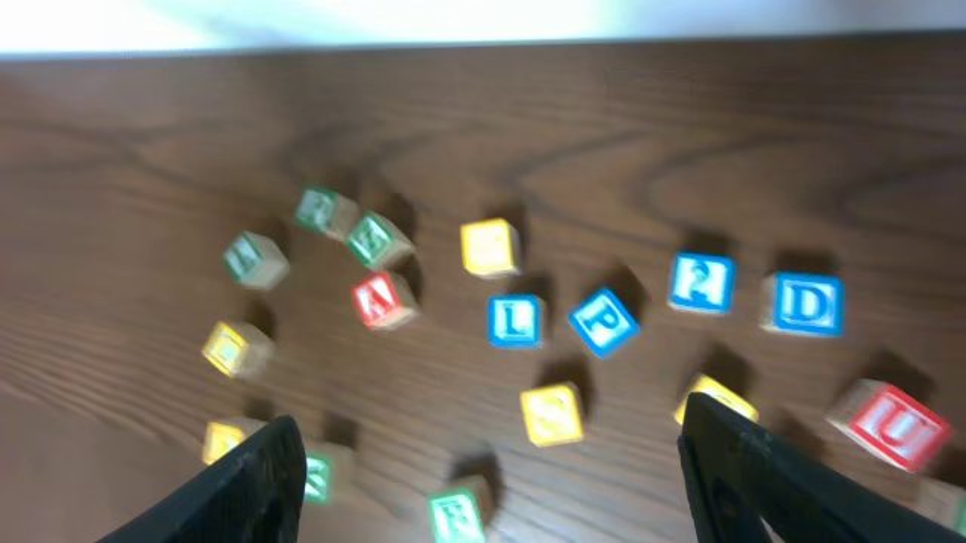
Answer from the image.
The yellow-faced cube at column 551, row 401 has a width of 3.4 centimeters.
The range from the camera to the yellow-faced cube at column 551, row 401 is 28.7 centimeters.
